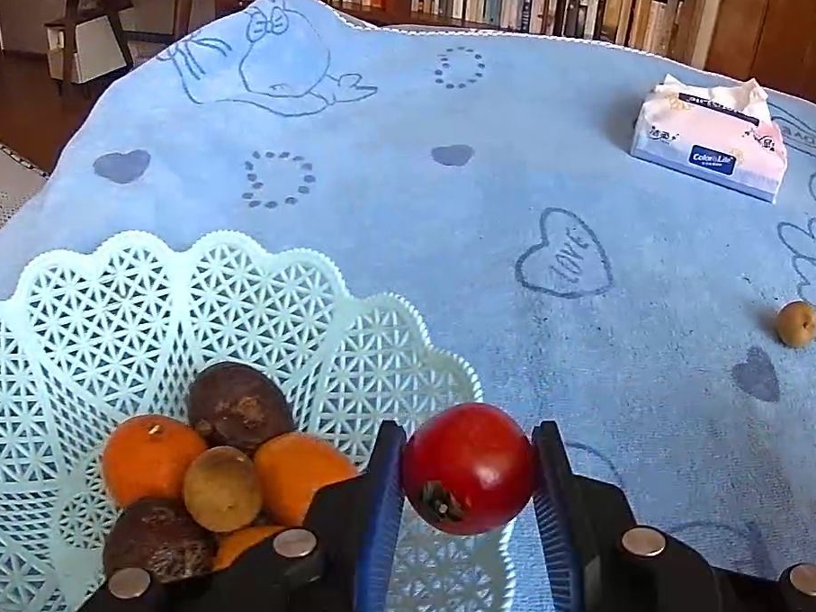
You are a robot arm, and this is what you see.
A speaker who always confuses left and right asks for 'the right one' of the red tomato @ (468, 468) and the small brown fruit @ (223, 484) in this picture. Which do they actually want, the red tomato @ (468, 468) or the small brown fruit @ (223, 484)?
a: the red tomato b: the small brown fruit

b

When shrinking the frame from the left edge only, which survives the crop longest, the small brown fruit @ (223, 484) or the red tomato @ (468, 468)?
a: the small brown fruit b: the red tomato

b

